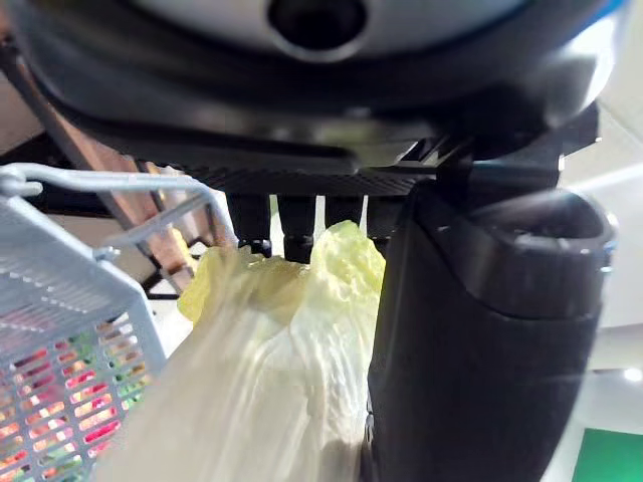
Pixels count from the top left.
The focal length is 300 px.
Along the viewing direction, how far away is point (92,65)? 1.6 in
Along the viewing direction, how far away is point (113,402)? 11.2 in
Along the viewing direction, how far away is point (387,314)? 2.7 in
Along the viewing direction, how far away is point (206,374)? 3.5 in
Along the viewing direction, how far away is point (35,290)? 8.8 in
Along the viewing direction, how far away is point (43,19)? 1.5 in
